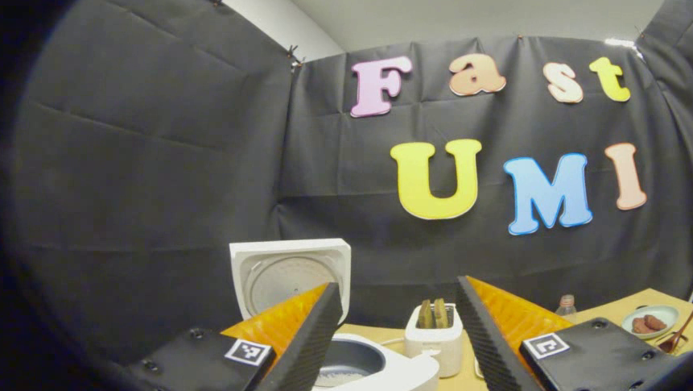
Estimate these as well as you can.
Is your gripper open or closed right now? It is open.
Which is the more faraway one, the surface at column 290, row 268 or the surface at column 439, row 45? the surface at column 439, row 45
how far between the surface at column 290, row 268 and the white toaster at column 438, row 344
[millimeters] 361 millimeters
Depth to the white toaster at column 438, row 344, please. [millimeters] 438 millimeters
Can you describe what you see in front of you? Between my open gripper fingers I see a white toaster with bread slices in it, with an open rice cooker to its left, a plate of brown food on the wooden table to the right, and colorful letters spelling "Fast UMI" on a black cloth backdrop.
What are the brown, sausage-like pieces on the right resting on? They are on a pale plate on the table.
